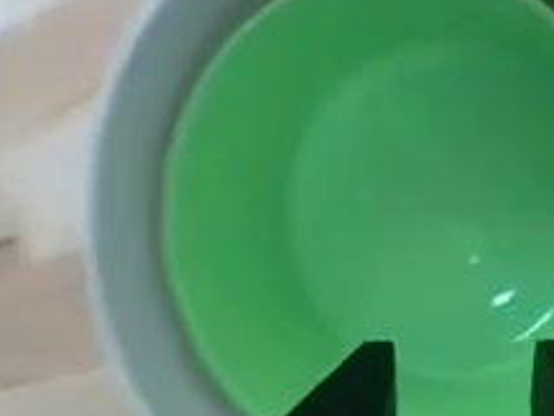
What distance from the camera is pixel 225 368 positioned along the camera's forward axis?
0.21m

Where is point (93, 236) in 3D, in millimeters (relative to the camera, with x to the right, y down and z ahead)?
(-43, 7, 208)

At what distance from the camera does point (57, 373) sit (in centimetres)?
33.1

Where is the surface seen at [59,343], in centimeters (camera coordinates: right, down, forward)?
(-8.1, 5.2, 32.9)

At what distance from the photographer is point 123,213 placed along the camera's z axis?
210 millimetres

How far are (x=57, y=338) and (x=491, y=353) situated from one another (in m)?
0.18

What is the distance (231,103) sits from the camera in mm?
214

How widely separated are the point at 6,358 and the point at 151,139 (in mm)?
173

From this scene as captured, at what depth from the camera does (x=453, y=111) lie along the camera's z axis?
0.22 meters

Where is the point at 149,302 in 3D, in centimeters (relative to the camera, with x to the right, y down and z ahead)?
(-3.1, 2.3, 21.1)

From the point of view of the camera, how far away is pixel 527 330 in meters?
0.21

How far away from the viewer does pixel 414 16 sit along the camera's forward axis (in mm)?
206

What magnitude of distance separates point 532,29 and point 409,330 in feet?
0.30

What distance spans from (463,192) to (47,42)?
6.91 inches

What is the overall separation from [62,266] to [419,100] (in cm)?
16.3

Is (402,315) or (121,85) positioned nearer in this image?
(121,85)

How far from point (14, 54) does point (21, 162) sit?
40 millimetres

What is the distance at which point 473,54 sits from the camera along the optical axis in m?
0.21

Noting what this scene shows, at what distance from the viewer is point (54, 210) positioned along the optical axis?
32.5cm

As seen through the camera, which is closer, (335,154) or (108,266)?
(108,266)

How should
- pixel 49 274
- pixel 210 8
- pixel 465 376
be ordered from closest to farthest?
1. pixel 210 8
2. pixel 465 376
3. pixel 49 274

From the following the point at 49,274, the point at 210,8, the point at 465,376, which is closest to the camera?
the point at 210,8
